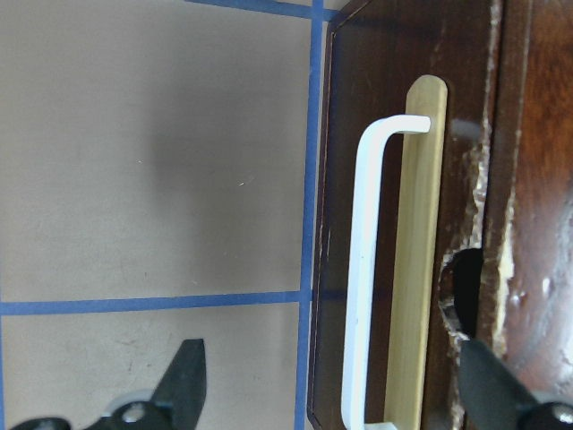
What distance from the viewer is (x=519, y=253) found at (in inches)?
6.31

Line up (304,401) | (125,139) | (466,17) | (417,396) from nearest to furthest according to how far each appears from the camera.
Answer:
1. (466,17)
2. (417,396)
3. (125,139)
4. (304,401)

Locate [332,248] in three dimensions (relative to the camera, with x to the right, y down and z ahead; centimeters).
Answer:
(3.4, 2.8, 33.1)

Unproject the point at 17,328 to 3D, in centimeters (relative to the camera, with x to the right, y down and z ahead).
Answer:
(-20.5, 8.6, 30.9)

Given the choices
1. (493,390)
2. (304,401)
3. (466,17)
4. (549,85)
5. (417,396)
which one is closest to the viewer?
(493,390)

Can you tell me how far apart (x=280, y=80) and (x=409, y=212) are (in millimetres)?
189

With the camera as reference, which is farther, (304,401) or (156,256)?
(304,401)

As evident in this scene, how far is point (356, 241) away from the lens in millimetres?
197

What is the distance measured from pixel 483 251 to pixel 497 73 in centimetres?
7.1

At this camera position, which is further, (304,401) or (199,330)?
(304,401)

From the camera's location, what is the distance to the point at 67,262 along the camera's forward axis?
0.314 metres

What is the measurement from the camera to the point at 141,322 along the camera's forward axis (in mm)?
333

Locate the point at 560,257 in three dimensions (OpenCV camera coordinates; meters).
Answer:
(0.108, 0.017, 0.165)

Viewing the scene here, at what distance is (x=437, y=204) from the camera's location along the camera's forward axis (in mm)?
192

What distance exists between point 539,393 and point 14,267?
33.6cm

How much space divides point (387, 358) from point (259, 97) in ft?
0.737

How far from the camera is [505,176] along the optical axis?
160 mm

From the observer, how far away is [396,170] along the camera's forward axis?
22.2 cm

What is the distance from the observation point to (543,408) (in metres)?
0.105

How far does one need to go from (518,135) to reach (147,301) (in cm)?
28.6

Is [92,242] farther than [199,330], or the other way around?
[199,330]

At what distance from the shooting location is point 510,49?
15.7 centimetres

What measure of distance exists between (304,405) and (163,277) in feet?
0.577
